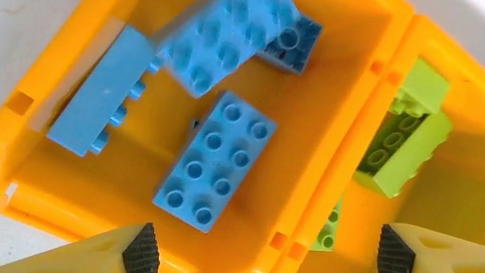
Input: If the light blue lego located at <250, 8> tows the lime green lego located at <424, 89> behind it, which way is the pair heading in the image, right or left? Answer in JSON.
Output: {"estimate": "left"}
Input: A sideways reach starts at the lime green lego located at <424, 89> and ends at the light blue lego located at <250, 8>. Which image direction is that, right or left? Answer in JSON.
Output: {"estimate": "left"}
